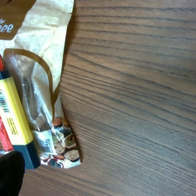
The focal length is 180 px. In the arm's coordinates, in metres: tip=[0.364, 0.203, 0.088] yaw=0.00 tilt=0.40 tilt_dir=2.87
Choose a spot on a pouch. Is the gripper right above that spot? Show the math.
Pouch: pixel (42, 39)
Spot straight below the gripper: (151, 101)
Gap right in the image ≈ -0.103 m
Gap up in the image ≈ 0.057 m
Image right, in the arm's axes = (cos(yaw), sin(yaw)) = (cos(0.00), sin(0.00)) = (1.000, 0.000)
Image up, in the arm's axes = (-sin(yaw), cos(yaw)) = (0.000, 1.000)
Move = gap right * image right + gap up * image up = -0.103 * (1.000, 0.000) + 0.057 * (0.000, 1.000) = (-0.103, 0.057) m
New position = tip + move = (0.364, 0.203) + (-0.103, 0.057) = (0.261, 0.260) m
Distance to move = sqrt((-0.103)^2 + 0.057^2) = 0.118 m
Lined up (within 0.02 m)? 0.118 >= 0.02, so no
